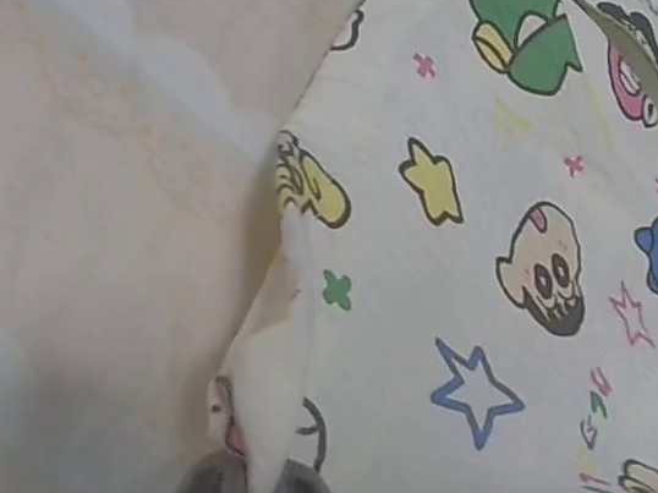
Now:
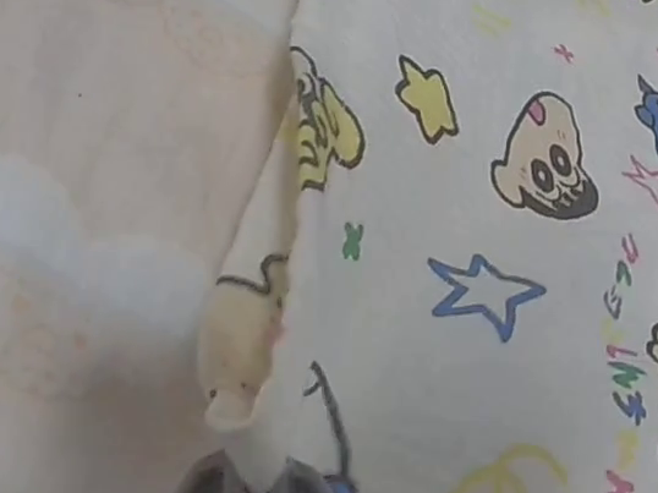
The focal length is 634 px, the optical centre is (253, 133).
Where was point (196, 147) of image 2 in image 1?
[169, 306]
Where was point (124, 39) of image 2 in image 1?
[103, 174]
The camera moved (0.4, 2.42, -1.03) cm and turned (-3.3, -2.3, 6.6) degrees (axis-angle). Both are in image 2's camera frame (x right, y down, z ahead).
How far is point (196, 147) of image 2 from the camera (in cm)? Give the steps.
Same point in image 1: (169, 306)
Lens distortion: small
With the camera's turn undone = (169, 306) rotated by (3.3, 2.3, -6.6) degrees = (214, 274)
Parallax in y = 274 - 147 = 127 px
Pixels from centre = 274 - 133 = 141 px
Depth = (focal length * move down - pixels from centre * move ahead) / parallax = (634 * 2.42 - 141 * (-1.03)) / 127 = (1534.28 - (-145.23)) / 127 = 1679.51 / 127 = 13.2 cm
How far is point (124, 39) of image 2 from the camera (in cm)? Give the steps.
Same point in image 1: (103, 174)
Lens distortion: small
With the camera's turn undone = (103, 174) rotated by (3.3, 2.3, -6.6) degrees = (134, 153)
Parallax in y = 153 - 39 = 114 px
Pixels from centre = 153 - 133 = 20 px
Depth = (focal length * move down - pixels from centre * move ahead) / parallax = (634 * 2.42 - 20 * (-1.03)) / 114 = (1534.28 - (-20.6)) / 114 = 1554.88 / 114 = 13.6 cm
